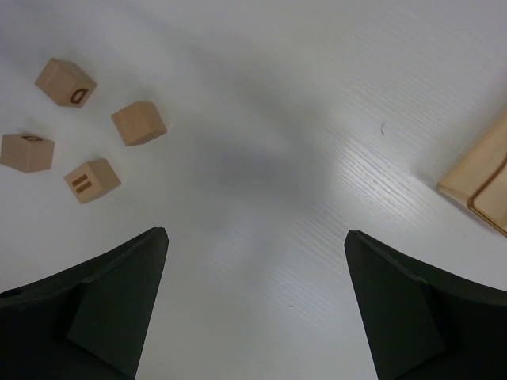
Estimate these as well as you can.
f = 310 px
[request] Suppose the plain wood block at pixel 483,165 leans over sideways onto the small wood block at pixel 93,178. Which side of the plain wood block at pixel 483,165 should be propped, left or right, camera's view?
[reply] Left
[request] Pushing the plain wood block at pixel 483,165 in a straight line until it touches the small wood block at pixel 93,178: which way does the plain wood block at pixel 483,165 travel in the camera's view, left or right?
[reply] Left
